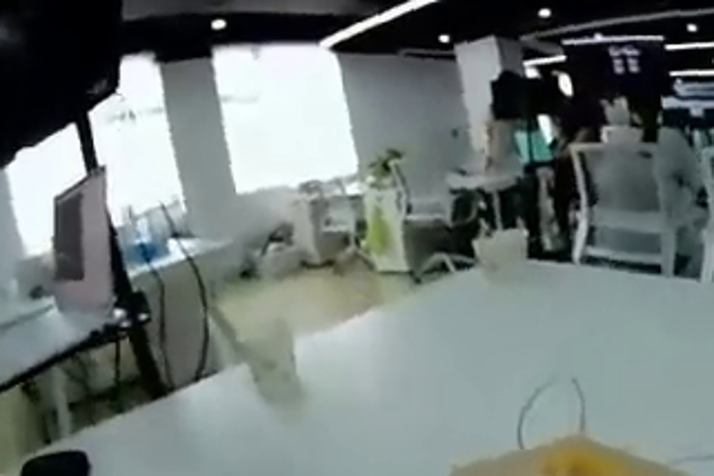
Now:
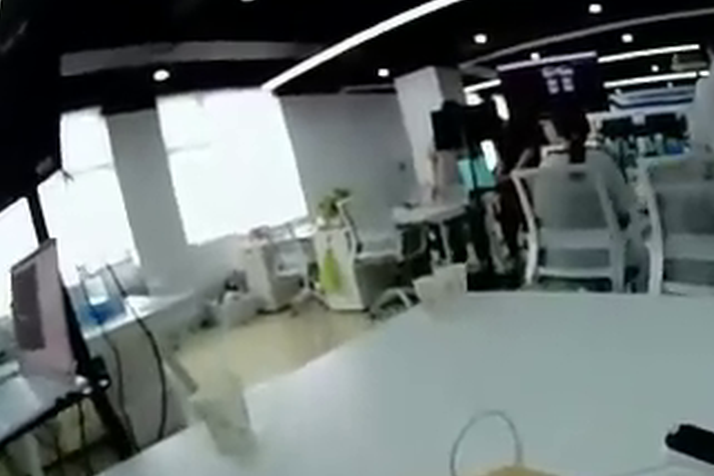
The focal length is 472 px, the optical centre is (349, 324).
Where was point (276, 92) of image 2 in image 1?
[334, 49]
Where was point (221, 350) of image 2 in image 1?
[261, 300]
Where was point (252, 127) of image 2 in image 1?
[307, 82]
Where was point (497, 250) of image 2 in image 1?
[546, 226]
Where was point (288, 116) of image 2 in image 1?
[344, 74]
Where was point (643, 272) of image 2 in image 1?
[695, 263]
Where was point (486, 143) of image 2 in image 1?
[542, 117]
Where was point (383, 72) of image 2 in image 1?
[444, 38]
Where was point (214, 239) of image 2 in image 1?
[263, 189]
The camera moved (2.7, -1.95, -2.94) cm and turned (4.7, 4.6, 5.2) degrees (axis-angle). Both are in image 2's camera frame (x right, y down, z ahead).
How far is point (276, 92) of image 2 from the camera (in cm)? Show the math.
Same point in image 1: (334, 49)
Lens distortion: too large to triangulate
Depth ≈ 542.8 cm
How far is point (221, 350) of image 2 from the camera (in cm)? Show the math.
Same point in image 1: (261, 300)
Lens distortion: small
Without the rotation = (261, 300) rotated by (-4.7, -4.6, -5.2) degrees = (221, 349)
Shift in y = 349 − 350 = -1 px, too small to triangulate
Depth ≈ 390.5 cm
